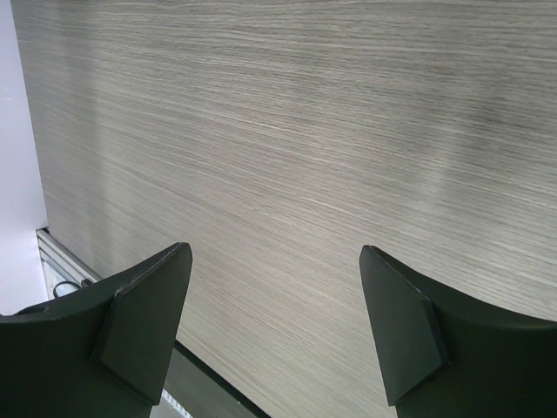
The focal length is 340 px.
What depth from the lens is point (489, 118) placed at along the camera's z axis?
197 mm

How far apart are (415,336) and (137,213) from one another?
439 mm

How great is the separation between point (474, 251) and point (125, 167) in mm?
411

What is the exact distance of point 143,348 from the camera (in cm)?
9.8

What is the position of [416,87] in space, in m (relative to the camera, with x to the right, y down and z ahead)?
(0.087, -0.077, 0.215)

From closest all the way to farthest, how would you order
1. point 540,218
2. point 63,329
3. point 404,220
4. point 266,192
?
point 63,329, point 540,218, point 404,220, point 266,192

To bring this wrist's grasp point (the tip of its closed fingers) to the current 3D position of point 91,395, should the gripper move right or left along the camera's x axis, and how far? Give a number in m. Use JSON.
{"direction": "left", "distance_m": 0.039}

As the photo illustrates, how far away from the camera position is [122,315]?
85 mm

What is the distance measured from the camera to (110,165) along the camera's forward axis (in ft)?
1.55

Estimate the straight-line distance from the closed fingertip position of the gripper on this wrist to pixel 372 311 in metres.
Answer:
0.05

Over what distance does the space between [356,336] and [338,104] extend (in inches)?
7.63

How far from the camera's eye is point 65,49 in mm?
465

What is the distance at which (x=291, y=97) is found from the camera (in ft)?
0.89

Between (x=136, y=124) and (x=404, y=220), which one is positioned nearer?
(x=404, y=220)

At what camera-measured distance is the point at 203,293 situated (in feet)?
1.37

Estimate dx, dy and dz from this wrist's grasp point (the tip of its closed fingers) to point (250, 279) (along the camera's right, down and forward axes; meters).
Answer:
(-0.028, 0.056, 0.209)

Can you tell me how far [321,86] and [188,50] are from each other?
153 millimetres

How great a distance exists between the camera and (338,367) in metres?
0.32

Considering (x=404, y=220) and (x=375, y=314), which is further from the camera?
(x=404, y=220)

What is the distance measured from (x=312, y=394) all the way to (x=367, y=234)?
192 mm

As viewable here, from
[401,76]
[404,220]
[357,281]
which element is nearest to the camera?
[401,76]

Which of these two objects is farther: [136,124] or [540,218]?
[136,124]

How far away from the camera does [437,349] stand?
0.252 ft

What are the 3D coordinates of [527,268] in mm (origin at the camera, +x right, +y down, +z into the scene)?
(151, 36, 205)

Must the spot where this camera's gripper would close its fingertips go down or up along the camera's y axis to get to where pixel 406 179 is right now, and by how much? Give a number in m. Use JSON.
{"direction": "up", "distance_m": 0.038}

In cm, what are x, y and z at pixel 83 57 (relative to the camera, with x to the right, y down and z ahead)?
(-25.7, -19.8, 44.3)

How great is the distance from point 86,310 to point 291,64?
0.24 meters
